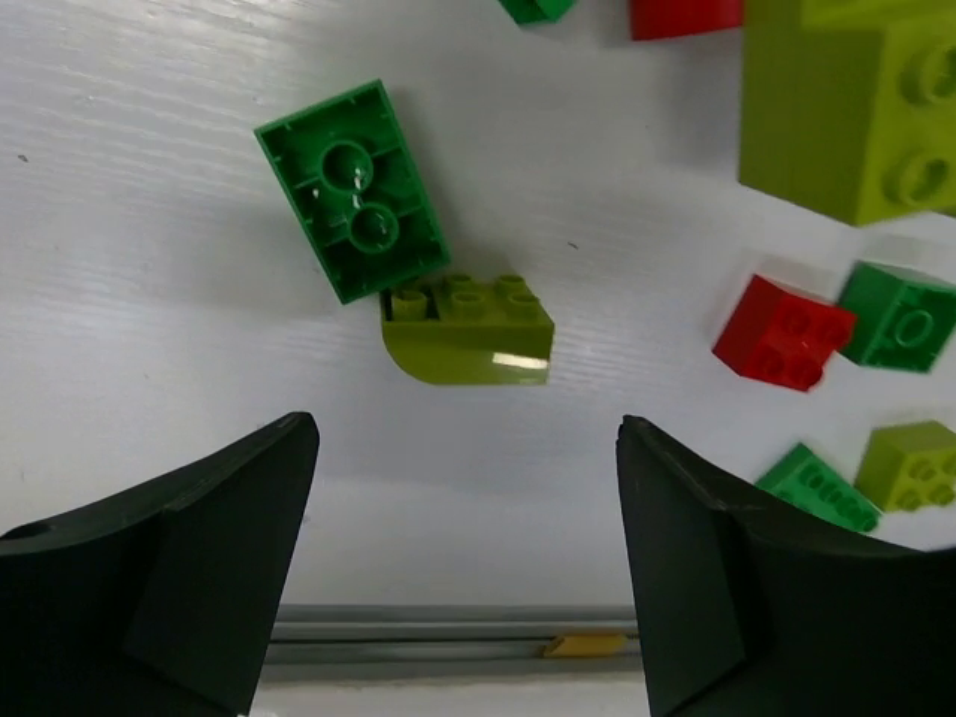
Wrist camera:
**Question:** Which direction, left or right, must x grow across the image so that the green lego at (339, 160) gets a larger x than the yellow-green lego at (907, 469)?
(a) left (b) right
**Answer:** (a)

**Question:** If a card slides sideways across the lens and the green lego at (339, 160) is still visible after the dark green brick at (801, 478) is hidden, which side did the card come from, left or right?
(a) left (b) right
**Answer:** (b)

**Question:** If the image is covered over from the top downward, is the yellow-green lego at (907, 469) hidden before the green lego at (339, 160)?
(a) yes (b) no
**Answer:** (b)

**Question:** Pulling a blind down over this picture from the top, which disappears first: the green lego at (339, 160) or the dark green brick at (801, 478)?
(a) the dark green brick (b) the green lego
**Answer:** (b)

